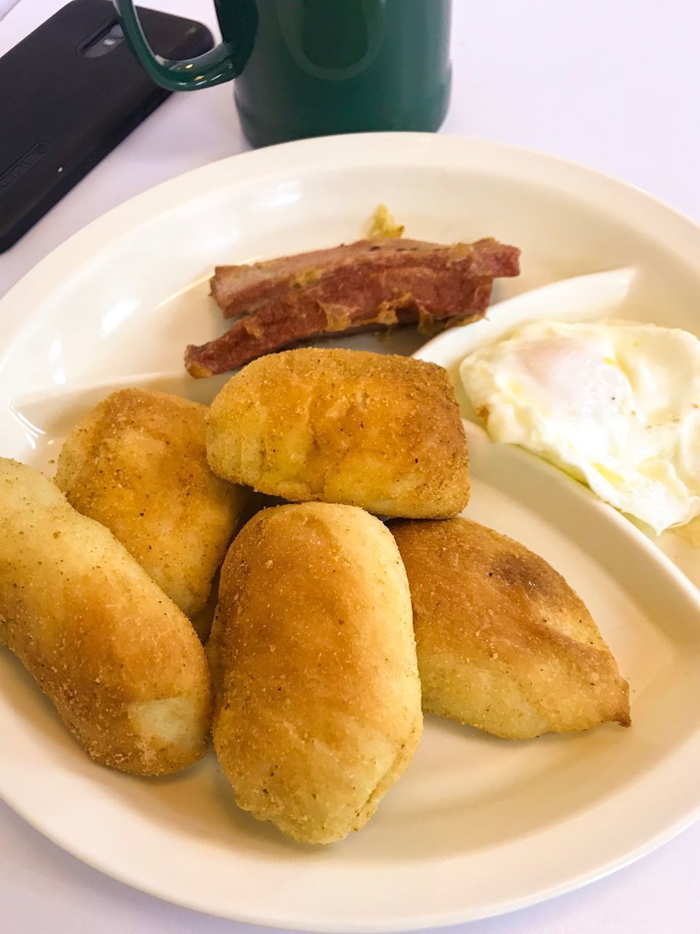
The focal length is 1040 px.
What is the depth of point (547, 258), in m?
0.384
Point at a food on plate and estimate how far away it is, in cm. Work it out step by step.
Pixel: (315, 669)
Endpoints: (315, 503), (315, 843)
Span in the image = 843 − 503 = 340 px
Real span ≈ 8.7 cm
Distance = focal length × real span ÷ span in the image = 1040 × 8.7 ÷ 340 = 26.6 cm
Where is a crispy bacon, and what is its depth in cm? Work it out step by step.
Pixel: (350, 295)
Endpoints: (187, 349), (518, 256)
Span in the image = √((518 − 187)² + (349 − 256)²) = 344 px
Real span ≈ 12.0 cm
Distance = focal length × real span ÷ span in the image = 1040 × 12.0 ÷ 344 = 36.3 cm
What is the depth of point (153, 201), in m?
0.383
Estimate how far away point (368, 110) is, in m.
0.392
